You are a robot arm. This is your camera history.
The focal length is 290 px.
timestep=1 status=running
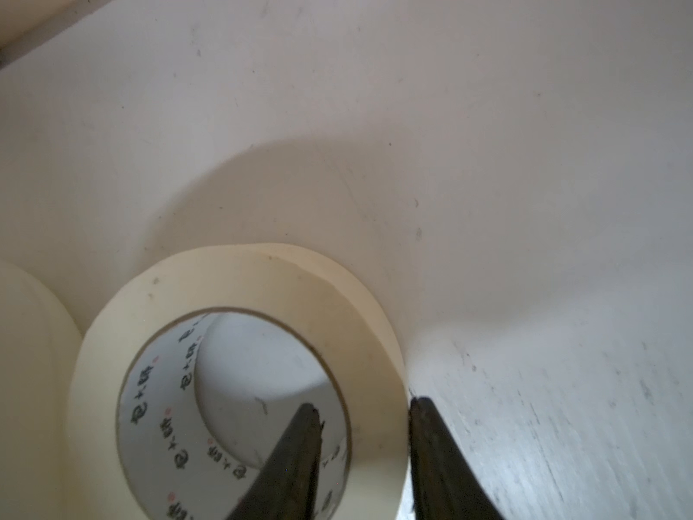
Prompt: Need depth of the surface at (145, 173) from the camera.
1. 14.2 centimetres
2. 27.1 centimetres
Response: 1

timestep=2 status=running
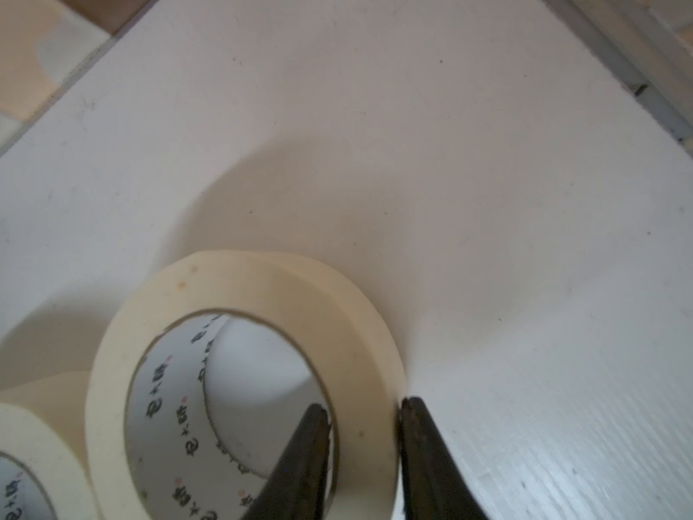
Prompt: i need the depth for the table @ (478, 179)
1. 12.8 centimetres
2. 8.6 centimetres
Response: 1

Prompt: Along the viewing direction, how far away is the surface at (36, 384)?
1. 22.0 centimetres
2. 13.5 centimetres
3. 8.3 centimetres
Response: 2

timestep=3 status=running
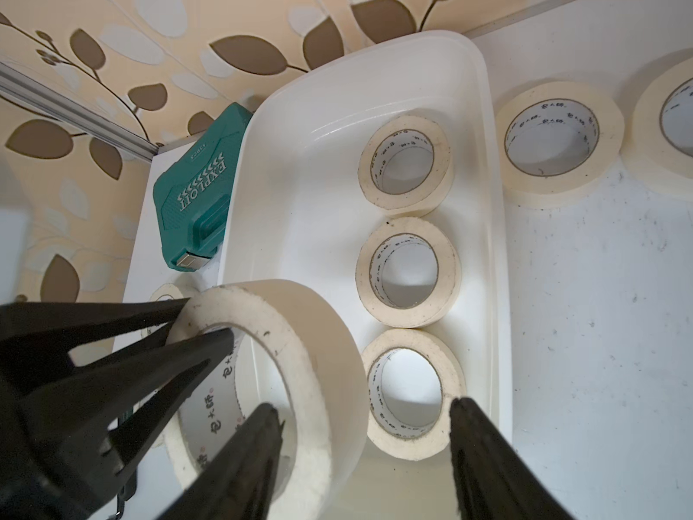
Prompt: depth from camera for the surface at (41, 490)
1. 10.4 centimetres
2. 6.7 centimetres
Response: 1

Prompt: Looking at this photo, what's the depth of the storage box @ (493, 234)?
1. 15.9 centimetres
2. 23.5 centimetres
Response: 2

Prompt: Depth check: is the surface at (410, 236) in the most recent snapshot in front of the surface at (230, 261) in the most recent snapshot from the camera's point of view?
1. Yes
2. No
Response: 1

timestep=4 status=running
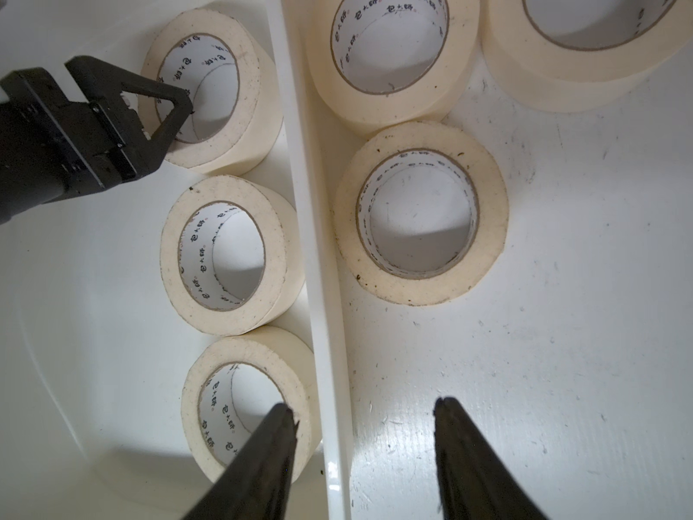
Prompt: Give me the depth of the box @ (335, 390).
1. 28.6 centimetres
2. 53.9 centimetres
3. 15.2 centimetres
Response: 3

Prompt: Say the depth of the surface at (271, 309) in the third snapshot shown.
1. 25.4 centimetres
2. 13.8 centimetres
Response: 2

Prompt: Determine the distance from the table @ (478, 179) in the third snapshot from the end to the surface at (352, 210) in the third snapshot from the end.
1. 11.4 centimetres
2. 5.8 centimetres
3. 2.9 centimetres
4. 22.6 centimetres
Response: 2

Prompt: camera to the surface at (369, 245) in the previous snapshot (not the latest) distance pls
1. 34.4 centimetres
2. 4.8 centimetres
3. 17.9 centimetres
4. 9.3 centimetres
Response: 1

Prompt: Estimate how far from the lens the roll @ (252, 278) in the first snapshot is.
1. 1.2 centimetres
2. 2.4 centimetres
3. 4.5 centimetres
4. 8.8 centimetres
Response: 4

